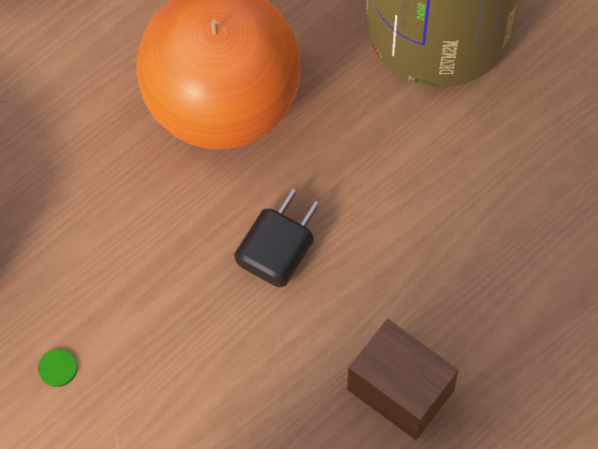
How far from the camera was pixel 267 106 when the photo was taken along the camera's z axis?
2.963ft

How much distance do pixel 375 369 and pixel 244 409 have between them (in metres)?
0.071

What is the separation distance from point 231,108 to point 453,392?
16.9cm

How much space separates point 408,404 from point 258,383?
80 millimetres

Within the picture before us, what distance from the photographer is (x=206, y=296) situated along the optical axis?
0.923m

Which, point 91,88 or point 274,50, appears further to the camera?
point 91,88

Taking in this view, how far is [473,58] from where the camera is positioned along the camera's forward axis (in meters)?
0.932

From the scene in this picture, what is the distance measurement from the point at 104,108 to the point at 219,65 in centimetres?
9.4

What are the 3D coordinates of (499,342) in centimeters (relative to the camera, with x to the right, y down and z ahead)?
(9.5, 5.6, 91.3)

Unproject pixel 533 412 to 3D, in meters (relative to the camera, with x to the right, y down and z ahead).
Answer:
(0.110, 0.088, 0.901)

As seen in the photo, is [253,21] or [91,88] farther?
[91,88]

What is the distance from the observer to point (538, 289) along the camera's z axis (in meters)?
0.923

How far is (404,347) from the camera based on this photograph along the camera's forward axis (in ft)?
2.872

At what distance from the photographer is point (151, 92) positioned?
0.906 meters

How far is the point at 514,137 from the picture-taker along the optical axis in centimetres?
95.2

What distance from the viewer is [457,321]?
91.7 centimetres
